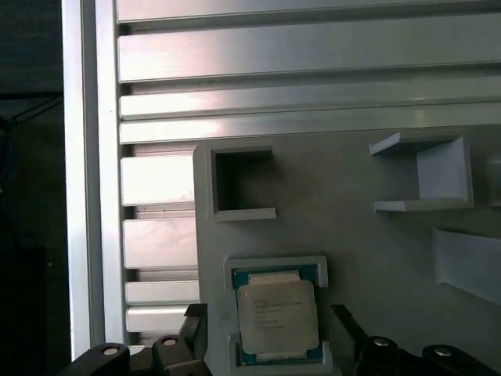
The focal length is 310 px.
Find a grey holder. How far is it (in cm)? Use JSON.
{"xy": [442, 153], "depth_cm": 15.9}
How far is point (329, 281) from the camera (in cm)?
18.5
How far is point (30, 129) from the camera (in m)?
1.071
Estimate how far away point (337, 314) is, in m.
0.136
